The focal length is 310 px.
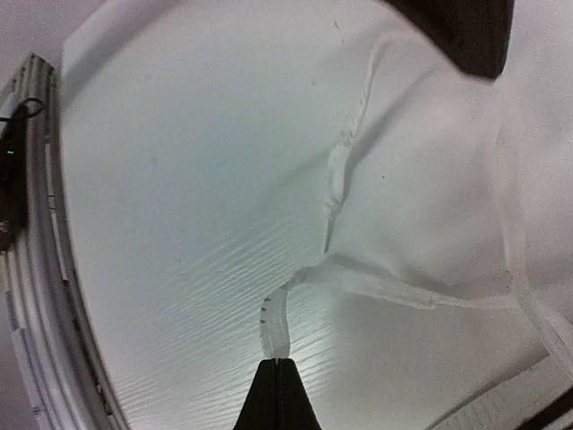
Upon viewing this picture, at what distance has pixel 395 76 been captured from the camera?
0.543 ft

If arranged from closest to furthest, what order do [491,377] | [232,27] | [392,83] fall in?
1. [491,377]
2. [392,83]
3. [232,27]

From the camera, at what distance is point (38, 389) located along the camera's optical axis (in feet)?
0.652

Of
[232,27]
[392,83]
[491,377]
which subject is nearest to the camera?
[491,377]

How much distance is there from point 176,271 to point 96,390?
0.441 feet

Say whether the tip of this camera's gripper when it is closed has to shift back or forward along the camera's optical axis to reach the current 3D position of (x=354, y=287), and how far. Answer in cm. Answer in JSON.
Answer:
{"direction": "forward", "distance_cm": 5.7}

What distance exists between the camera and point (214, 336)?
0.168m

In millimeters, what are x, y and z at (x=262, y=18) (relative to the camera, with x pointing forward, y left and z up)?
(210, 14, 156)

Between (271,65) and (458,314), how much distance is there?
191mm

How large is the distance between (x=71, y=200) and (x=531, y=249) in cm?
34.6

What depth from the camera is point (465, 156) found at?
14.4cm

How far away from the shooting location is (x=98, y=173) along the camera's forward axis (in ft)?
0.761

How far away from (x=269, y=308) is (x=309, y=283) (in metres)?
0.026

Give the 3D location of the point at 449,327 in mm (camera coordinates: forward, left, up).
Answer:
(130, -84, -55)

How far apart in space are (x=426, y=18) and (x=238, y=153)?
13.7 centimetres

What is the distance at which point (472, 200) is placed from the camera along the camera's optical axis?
0.455ft

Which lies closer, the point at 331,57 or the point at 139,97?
the point at 331,57

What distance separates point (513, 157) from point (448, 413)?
14.0cm

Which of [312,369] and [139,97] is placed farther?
[139,97]

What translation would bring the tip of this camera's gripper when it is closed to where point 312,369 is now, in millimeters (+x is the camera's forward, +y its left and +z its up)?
(54, -18, -28)

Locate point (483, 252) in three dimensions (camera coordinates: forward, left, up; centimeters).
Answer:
(13.2, -10.3, -1.9)

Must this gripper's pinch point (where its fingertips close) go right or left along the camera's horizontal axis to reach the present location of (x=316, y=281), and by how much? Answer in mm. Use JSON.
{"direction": "right", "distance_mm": 19}

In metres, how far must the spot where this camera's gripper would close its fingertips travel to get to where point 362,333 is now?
0.066

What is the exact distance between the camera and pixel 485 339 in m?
0.122

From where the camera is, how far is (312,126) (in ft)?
0.576

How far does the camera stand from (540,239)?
12.1 centimetres

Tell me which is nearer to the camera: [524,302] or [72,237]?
[524,302]
